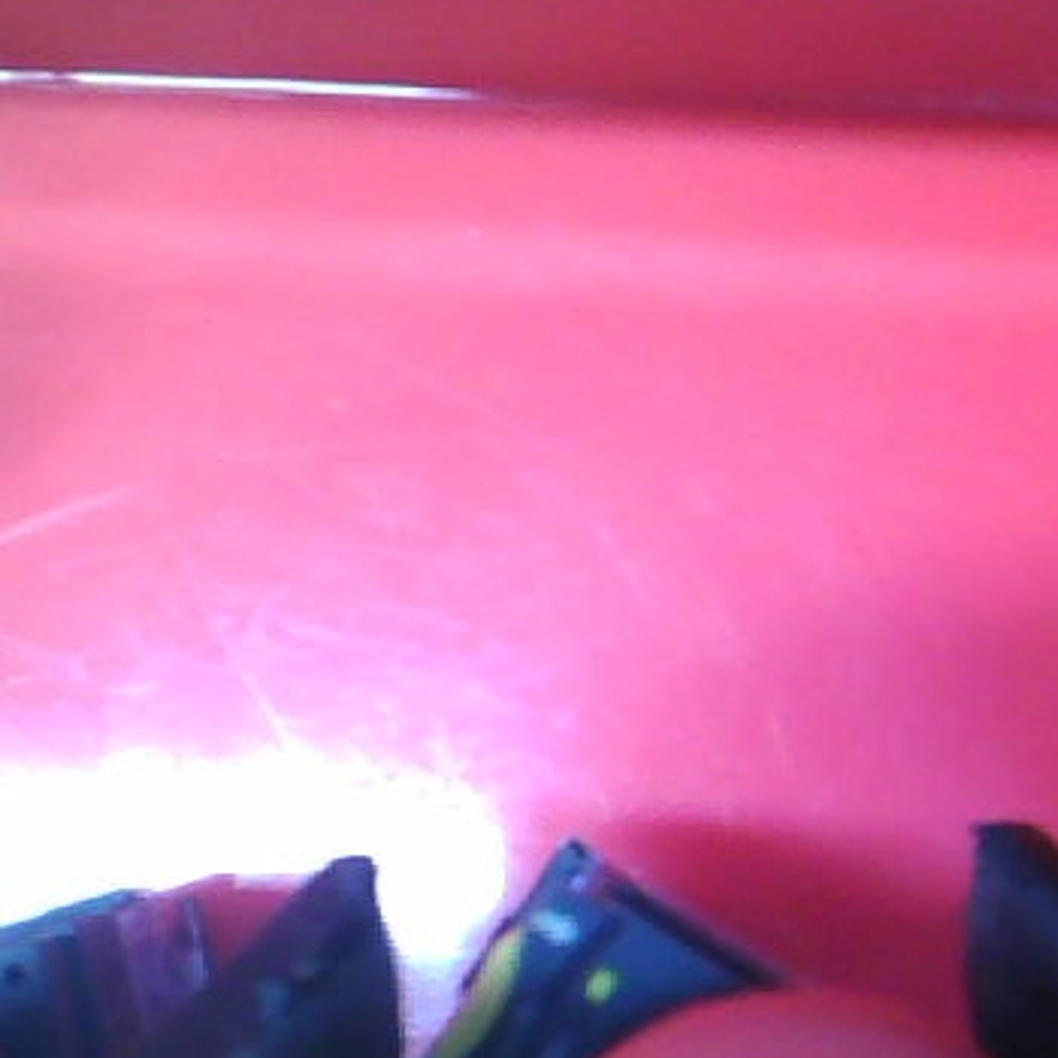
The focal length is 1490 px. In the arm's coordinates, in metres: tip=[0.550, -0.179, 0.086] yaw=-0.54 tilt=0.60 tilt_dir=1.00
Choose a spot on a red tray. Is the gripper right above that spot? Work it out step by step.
Red tray: pixel (754, 409)
Spot straight below the gripper: (705, 957)
Error right in the picture ~ 0.009 m
Error up in the picture ~ 0.063 m
Picture right, in the arm's axes = (cos(yaw), sin(yaw)) = (cos(-0.54), sin(-0.54)) = (0.858, -0.514)
Picture up, in the arm's axes = (-sin(yaw), cos(yaw)) = (0.514, 0.858)
Move = error right * picture right + error up * picture up = 0.009 * (0.858, -0.514) + 0.063 * (0.514, 0.858) = (0.040, 0.049) m
New position = tip + move = (0.550, -0.179) + (0.040, 0.049) = (0.590, -0.130) m
Length of the move = sqrt(0.040**2 + 0.049**2) = 0.063 m
Lined up (within 0.02 m)? 0.063 >= 0.02, so no
